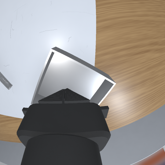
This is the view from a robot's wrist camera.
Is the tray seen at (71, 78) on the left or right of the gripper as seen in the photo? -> right
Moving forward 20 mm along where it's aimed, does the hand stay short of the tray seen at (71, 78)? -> Yes.
